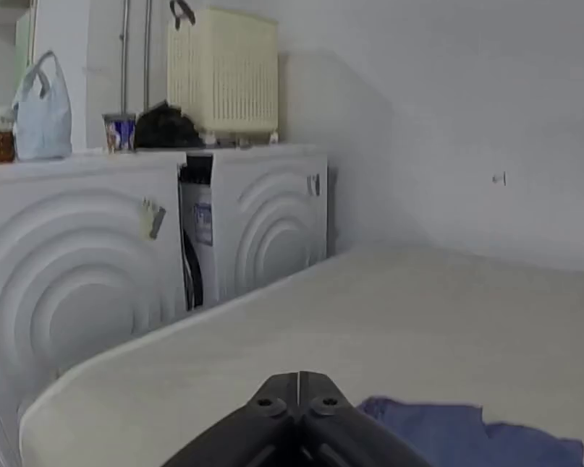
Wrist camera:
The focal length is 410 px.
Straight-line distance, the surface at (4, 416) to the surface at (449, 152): 145.2 cm.
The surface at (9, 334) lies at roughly 67.8 cm from the camera.
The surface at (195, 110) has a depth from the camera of 134.3 cm.
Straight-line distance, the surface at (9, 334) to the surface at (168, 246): 42.6 cm.
